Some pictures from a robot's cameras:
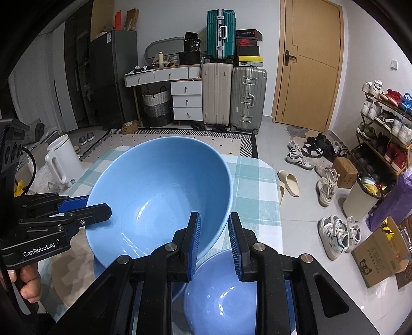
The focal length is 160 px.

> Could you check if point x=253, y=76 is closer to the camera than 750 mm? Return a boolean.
false
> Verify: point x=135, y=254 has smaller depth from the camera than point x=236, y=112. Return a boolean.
true
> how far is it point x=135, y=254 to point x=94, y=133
2610 mm
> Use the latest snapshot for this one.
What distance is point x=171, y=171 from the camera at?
208 mm
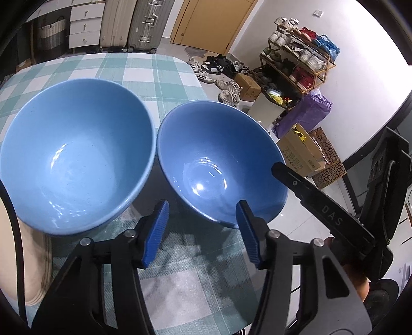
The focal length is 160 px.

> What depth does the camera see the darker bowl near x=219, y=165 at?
235 mm
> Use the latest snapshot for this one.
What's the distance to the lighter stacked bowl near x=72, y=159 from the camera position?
157 mm
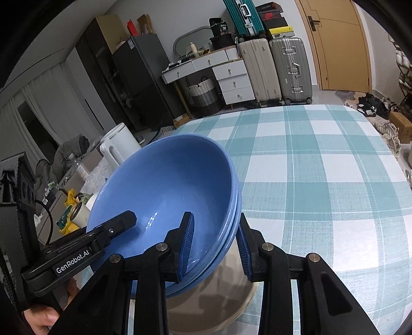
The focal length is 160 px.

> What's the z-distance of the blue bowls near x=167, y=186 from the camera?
203 mm
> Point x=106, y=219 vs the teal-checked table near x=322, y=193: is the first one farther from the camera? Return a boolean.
false
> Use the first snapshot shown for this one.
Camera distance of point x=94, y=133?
1886 mm
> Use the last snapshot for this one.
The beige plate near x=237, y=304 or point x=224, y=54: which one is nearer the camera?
the beige plate near x=237, y=304
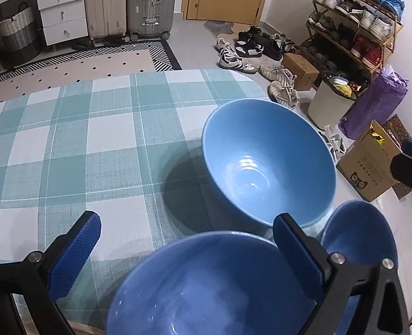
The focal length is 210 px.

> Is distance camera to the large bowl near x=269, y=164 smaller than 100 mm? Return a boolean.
false
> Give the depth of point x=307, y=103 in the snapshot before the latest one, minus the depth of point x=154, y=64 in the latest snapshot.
178 mm
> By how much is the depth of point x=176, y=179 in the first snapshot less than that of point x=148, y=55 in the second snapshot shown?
190 mm
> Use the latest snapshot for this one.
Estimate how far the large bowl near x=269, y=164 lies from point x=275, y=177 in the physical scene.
21 mm
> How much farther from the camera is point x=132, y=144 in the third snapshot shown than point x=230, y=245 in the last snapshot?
432 mm
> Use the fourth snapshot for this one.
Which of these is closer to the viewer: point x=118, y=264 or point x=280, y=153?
point x=118, y=264
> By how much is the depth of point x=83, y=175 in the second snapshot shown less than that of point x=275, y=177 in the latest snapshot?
134 mm
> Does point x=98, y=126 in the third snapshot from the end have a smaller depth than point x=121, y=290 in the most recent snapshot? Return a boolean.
false
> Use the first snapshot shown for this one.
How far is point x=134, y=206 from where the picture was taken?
193 mm
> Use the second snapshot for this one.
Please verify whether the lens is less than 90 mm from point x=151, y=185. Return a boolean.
false
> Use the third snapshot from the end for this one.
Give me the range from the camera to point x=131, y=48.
1188 mm
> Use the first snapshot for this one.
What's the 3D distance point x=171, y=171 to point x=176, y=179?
12 mm
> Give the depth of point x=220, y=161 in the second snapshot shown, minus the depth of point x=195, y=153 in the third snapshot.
62 mm
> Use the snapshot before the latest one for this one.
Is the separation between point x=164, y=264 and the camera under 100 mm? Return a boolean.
true
